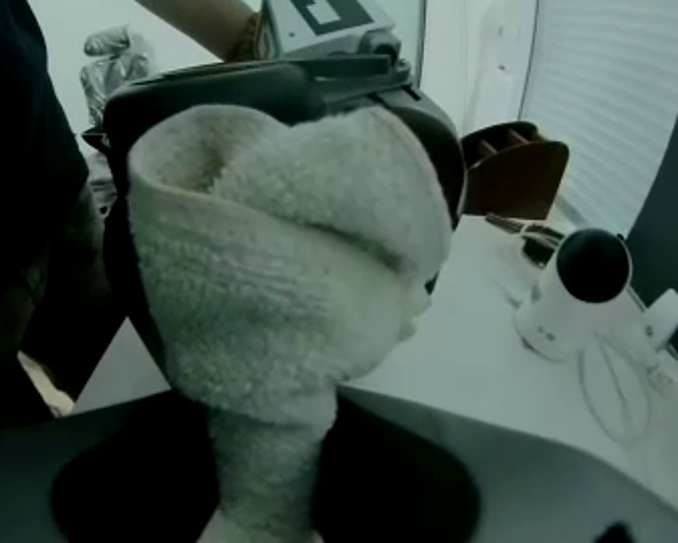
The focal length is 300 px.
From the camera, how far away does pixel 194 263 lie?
5.9 centimetres

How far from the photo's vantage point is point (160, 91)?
0.251 feet

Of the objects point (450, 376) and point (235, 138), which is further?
point (450, 376)

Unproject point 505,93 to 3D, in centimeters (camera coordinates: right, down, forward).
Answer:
(89.9, -87.3, 138.2)

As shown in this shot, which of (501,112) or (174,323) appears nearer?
(174,323)

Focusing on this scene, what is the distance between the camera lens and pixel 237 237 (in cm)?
5.9

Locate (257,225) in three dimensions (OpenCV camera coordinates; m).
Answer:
(-0.017, -0.009, 0.060)

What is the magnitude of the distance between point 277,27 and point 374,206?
0.515 feet

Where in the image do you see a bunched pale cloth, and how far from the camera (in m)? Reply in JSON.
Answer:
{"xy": [281, 253], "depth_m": 0.062}

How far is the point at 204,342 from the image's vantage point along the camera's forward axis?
2.55 inches

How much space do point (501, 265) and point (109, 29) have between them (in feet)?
7.575

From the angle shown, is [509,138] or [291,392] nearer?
[291,392]

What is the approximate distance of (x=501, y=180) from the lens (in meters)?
0.423

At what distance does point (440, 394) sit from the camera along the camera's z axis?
0.249 meters

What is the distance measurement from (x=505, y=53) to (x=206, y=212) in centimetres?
191.9

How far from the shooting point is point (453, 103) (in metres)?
1.528

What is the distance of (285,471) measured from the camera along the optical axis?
0.250ft

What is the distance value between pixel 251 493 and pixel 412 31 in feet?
5.674
